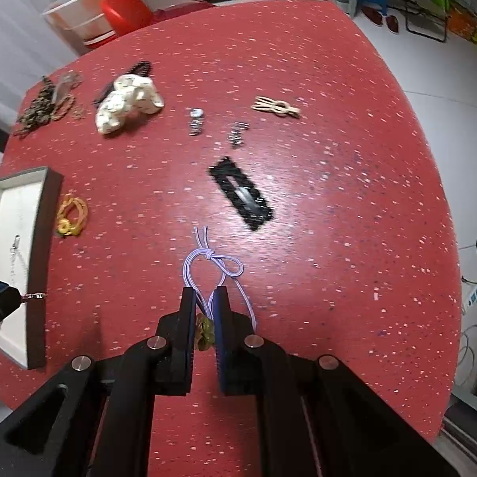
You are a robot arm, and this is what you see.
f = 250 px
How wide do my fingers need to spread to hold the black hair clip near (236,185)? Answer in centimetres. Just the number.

2.8

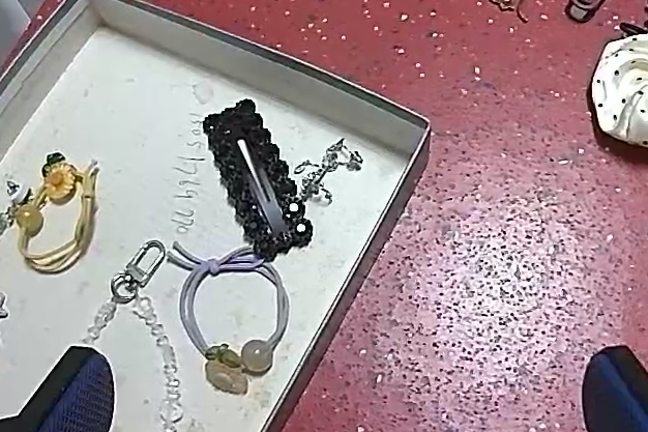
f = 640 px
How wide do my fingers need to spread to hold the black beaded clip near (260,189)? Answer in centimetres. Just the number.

3.0

